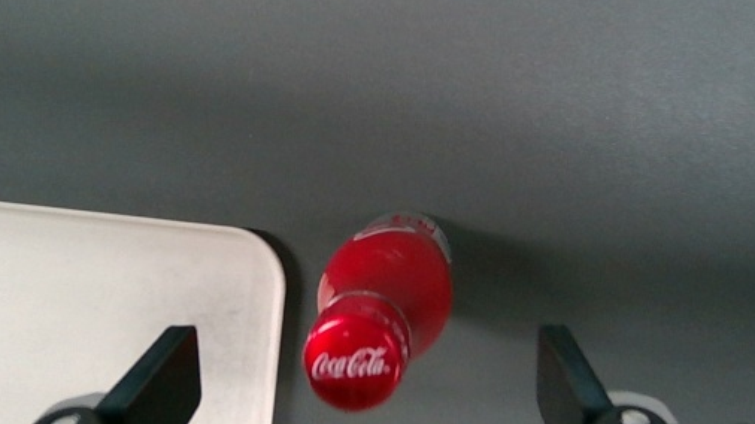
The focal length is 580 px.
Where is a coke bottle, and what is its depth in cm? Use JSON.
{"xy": [378, 311], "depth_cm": 17.2}
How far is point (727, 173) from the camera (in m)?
0.32
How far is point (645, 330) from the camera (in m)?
0.32
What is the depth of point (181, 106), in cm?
34.1
